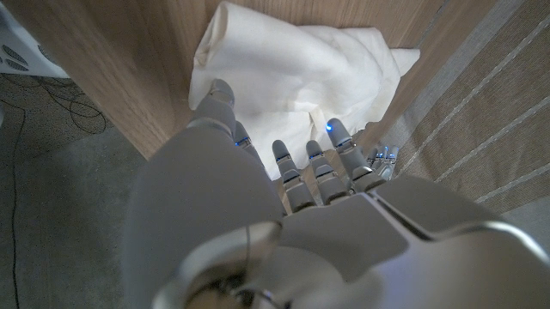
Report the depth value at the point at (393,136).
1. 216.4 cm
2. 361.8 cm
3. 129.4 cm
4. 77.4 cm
4. 77.4 cm
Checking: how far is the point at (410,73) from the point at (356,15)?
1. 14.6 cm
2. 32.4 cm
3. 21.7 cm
2. 32.4 cm
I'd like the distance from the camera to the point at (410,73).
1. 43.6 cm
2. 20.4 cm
1. 43.6 cm
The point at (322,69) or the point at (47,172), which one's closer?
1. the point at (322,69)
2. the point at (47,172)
1. the point at (322,69)
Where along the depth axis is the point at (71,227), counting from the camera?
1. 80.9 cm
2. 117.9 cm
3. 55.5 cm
1. 80.9 cm
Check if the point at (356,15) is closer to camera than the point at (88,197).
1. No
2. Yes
2. Yes
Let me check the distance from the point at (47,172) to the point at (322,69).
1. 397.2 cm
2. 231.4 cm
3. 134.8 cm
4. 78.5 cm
3. 134.8 cm
